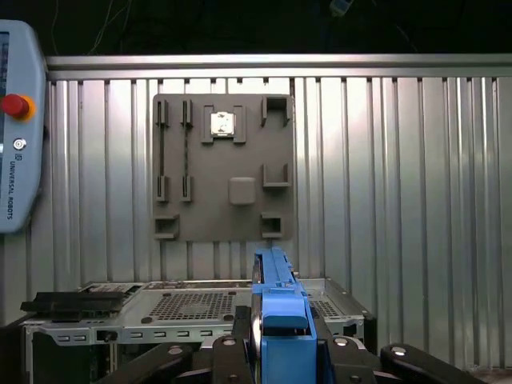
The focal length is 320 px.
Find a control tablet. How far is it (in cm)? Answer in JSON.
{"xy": [16, 129], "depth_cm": 42.9}
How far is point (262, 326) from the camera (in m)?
0.120
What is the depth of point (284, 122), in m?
0.465
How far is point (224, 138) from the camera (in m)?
0.465
